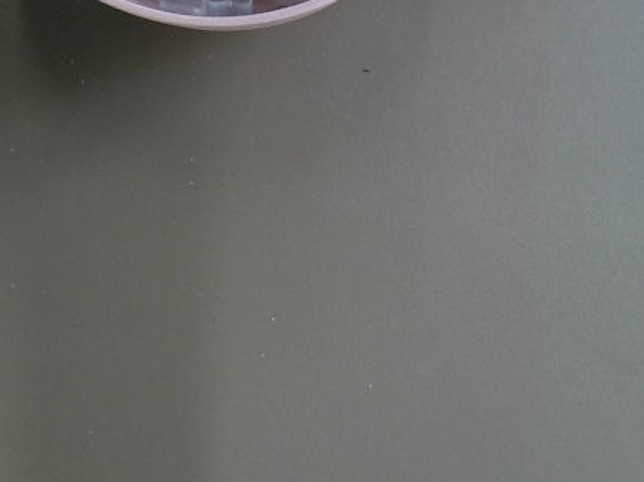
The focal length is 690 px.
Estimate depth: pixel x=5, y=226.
13.4 in
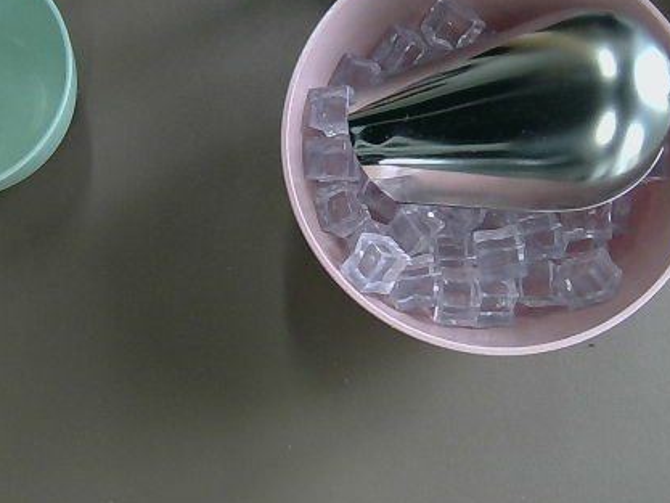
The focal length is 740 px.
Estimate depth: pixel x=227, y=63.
17.7 in
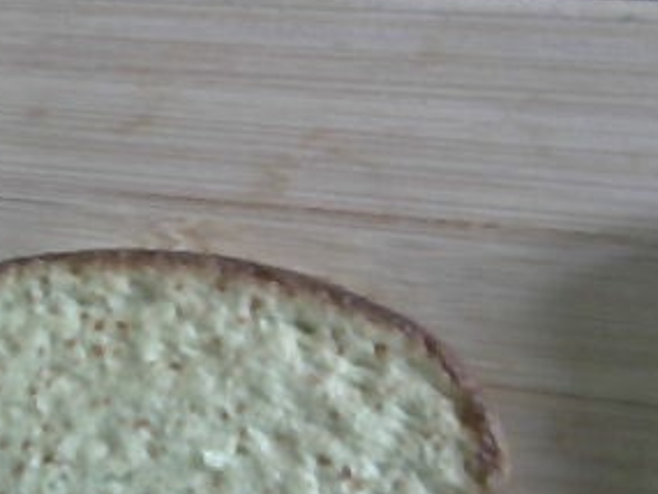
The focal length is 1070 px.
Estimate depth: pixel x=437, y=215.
6.9 in
